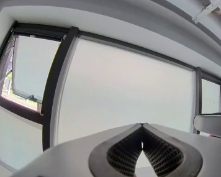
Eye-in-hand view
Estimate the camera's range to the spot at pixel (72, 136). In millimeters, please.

865 millimeters

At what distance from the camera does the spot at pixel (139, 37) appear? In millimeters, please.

754 millimeters

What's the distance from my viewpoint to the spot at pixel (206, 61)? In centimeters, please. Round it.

71 centimeters

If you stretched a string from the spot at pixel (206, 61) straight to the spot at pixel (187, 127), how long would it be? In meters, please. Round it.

0.93 meters

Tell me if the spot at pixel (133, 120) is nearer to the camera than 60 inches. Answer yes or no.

yes

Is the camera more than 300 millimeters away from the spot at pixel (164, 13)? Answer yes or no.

yes

